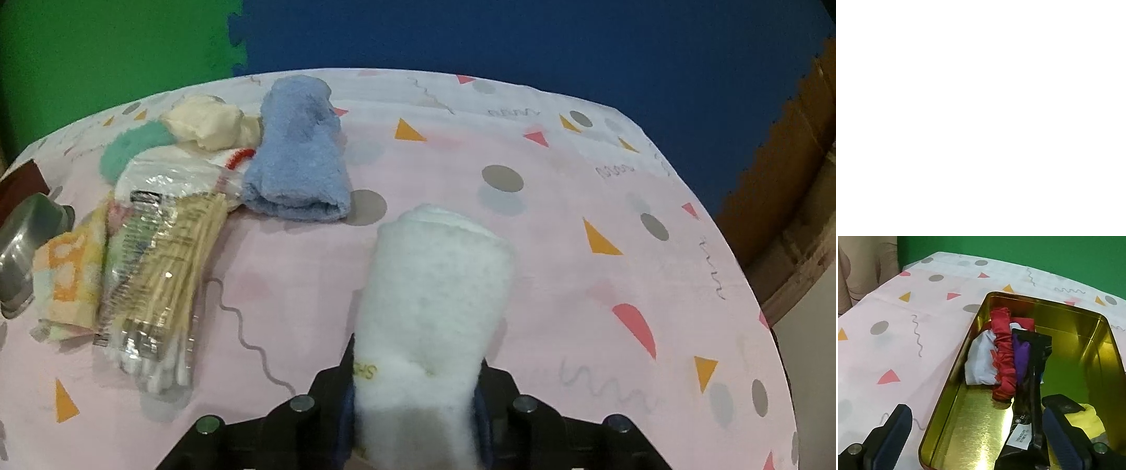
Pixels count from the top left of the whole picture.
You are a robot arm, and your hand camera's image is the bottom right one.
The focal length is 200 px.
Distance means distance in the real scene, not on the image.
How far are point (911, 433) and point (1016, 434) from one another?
99 millimetres

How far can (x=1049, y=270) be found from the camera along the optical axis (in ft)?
1.435

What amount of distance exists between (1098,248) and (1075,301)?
0.487 feet

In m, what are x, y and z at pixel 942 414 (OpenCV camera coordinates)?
(-0.034, 0.054, 0.172)

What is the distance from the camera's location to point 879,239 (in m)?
0.421

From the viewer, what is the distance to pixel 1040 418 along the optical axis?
165 millimetres

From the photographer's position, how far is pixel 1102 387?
21.4 cm

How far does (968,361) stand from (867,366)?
134 mm

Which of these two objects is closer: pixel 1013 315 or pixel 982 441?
pixel 982 441

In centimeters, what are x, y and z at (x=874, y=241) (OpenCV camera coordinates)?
(-26.3, -27.6, 39.7)

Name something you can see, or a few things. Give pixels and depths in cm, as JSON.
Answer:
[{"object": "white cloth", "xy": [978, 359], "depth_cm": 22.2}, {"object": "black packet", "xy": [1028, 392], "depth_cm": 18.2}, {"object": "red scrunchie", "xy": [1005, 356], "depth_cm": 22.4}, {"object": "gold tin", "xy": [945, 425], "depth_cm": 18.5}]

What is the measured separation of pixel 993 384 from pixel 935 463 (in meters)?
0.101

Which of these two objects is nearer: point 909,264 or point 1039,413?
point 1039,413

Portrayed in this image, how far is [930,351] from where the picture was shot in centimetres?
25.3

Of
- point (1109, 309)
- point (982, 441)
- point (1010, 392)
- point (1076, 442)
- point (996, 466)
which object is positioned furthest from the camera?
point (1109, 309)

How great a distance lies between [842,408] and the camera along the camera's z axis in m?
0.188

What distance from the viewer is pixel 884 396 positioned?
20.4 centimetres

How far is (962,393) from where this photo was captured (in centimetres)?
21.4
